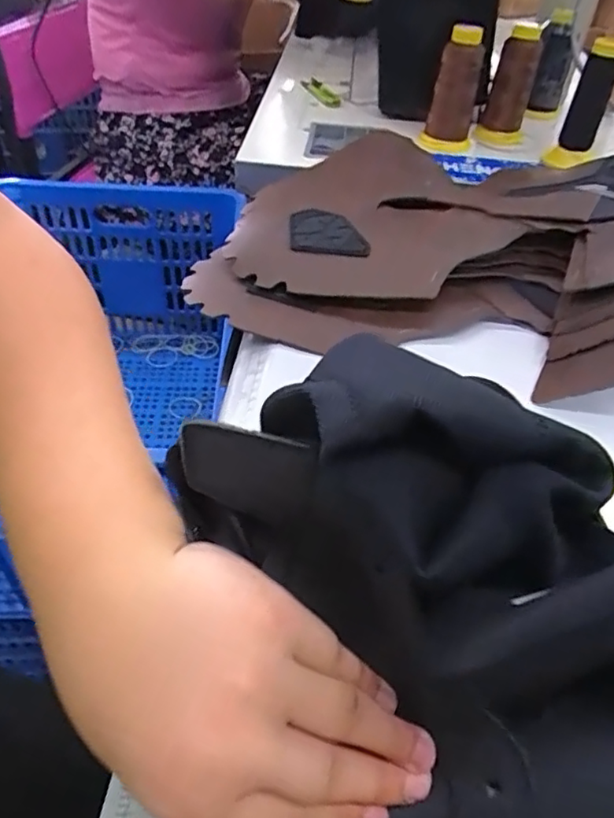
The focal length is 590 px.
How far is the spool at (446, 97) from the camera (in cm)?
67.7
